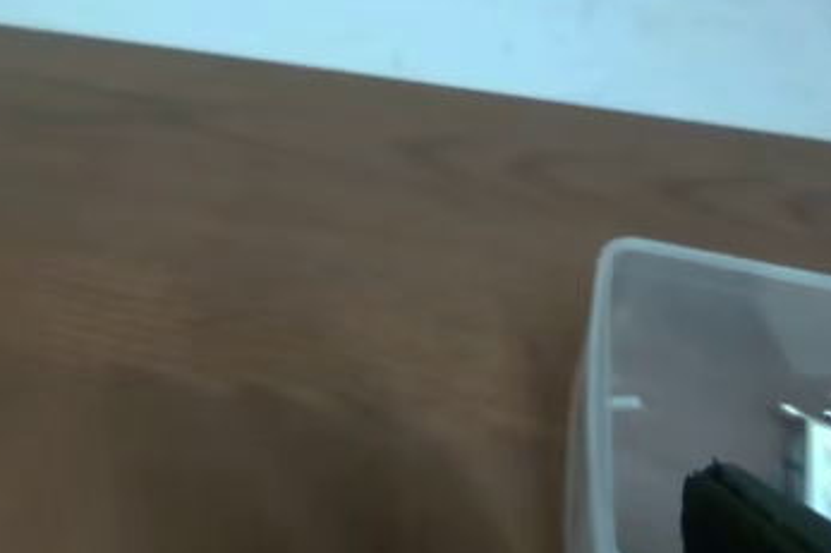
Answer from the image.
Sideways, where's the container near (731, 336) compared to the fingertips? -> Right: 8 inches.
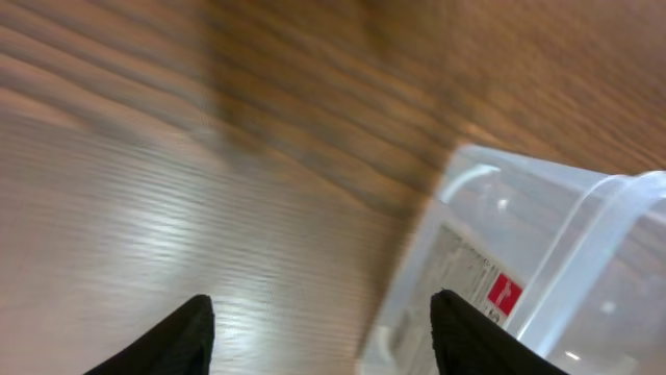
Sideways, where's the container near (539, 234) compared to the fingertips? -> Right: 6 inches.
